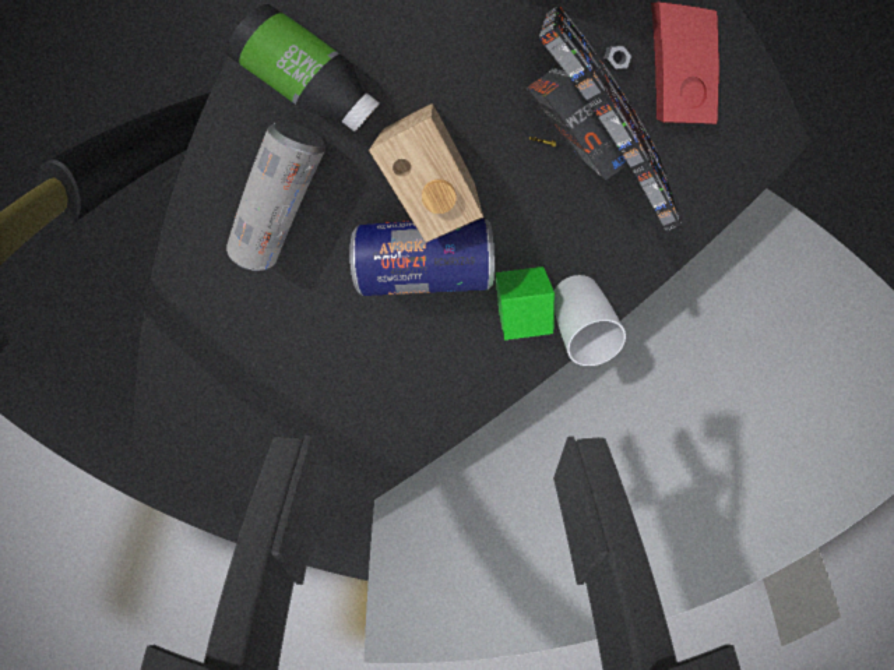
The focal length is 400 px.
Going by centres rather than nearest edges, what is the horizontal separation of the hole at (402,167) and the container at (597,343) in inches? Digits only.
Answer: 9.5
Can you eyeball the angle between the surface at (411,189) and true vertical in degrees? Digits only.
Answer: 90
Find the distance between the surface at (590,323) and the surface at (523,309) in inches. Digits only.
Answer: 2.6
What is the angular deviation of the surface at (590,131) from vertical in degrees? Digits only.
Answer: 90
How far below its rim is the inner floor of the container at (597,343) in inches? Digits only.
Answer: 3.1
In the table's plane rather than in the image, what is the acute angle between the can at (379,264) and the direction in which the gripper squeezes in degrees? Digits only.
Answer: 3
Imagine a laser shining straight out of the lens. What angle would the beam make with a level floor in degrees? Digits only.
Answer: 49
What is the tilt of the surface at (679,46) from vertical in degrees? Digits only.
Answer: 90
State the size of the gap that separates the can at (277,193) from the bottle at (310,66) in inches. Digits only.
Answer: 0.8
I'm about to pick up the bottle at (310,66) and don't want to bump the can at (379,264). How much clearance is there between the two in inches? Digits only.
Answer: 3.4
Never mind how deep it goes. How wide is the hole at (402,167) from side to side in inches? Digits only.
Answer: 0.5
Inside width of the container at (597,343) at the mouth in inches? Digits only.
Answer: 2.2
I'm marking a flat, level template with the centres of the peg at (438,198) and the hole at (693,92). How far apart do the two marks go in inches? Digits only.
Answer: 9.8
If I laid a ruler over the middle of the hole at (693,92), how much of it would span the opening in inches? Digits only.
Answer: 1.2
